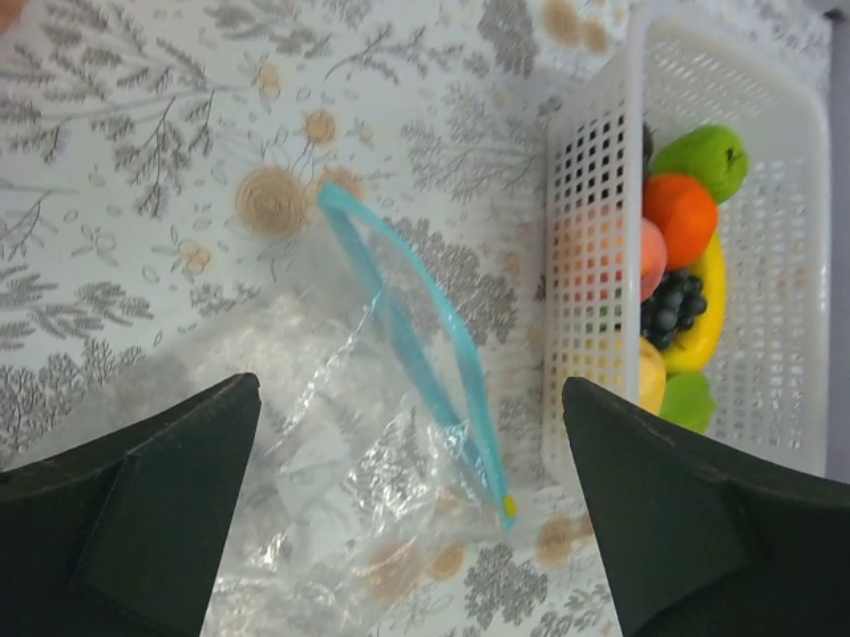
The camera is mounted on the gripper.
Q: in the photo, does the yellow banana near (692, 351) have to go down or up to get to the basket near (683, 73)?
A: up
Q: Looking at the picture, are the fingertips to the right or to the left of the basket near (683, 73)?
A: left
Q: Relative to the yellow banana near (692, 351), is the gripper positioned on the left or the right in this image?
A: left
